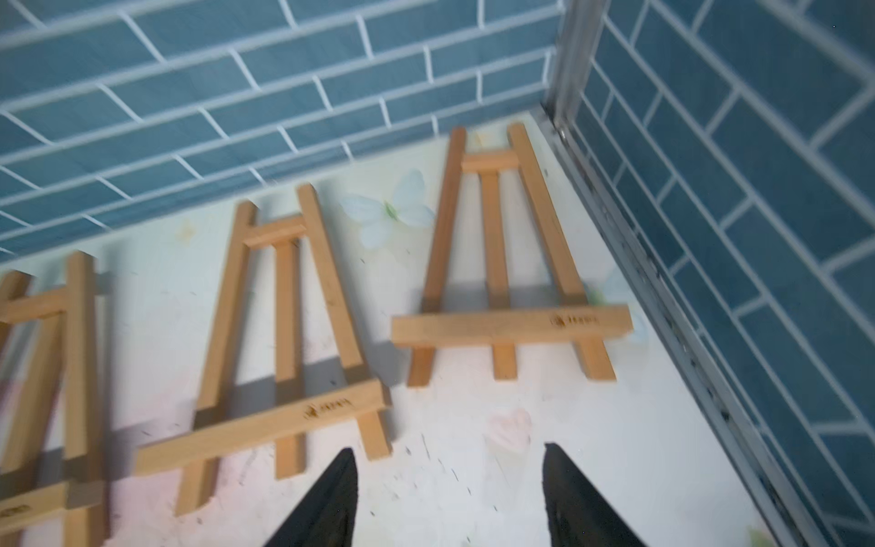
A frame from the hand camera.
the corner easel located at (493,227) L/R	Right.
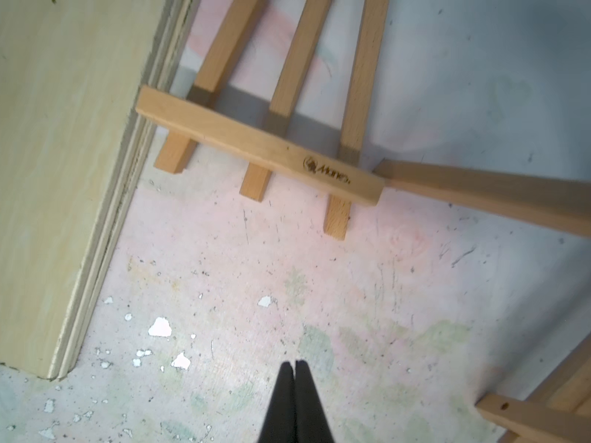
the easel located at (260,144) L/R	Left.
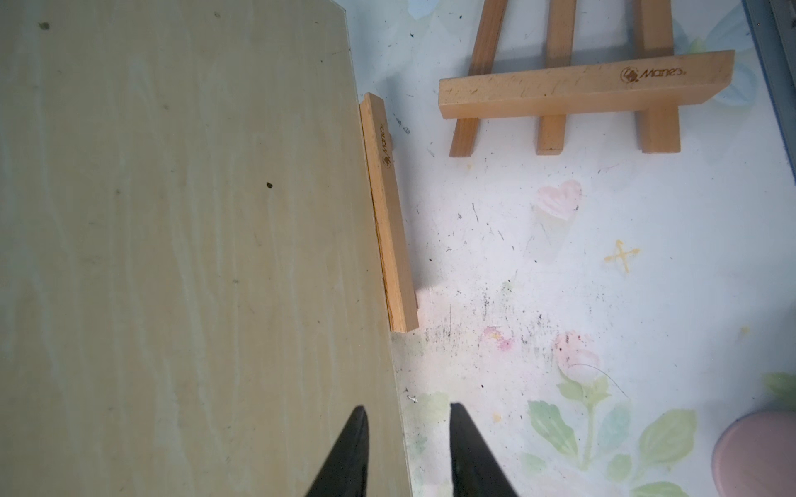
the easel ledge located at (581,86) L/R	Right.
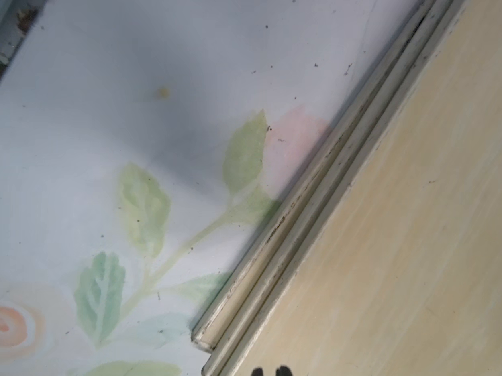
the boards located at (458,210) L/R	Right.
